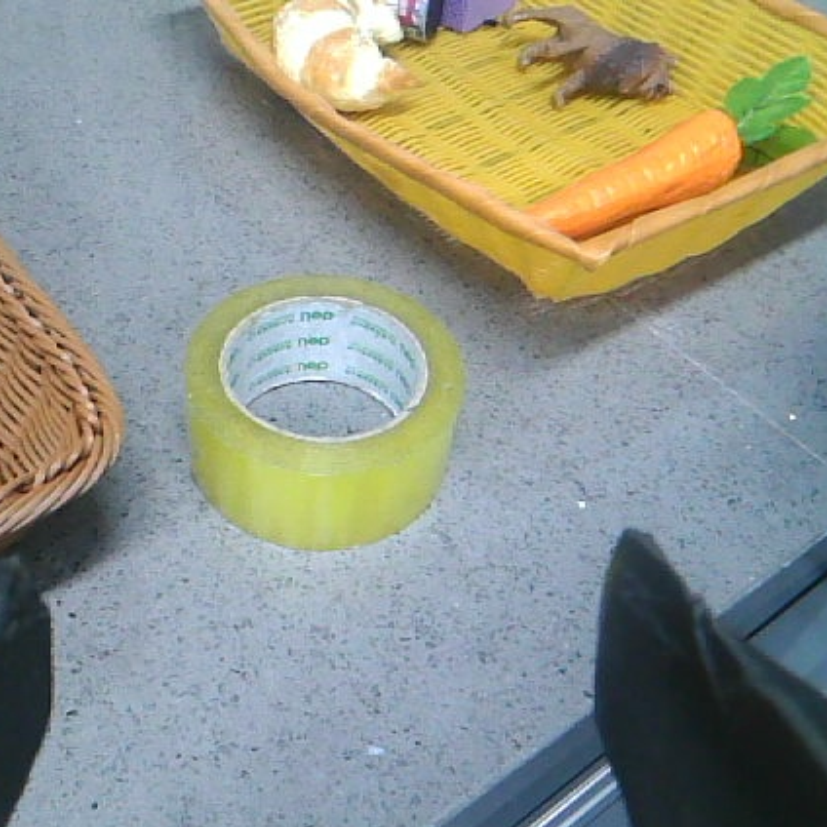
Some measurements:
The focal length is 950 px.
[request] Looking at the picture, what's the actual width of the tape at pixel column 305, row 492?
[reply] approximately 10.1 centimetres
[request] Is the tape at pixel column 305, row 492 nearer the camera than the yellow basket at pixel column 474, row 145, or is it the reverse?
[reply] the tape
[request] Camera-to-brown toy animal at pixel column 627, row 67 range?
[reply] approximately 58.1 centimetres
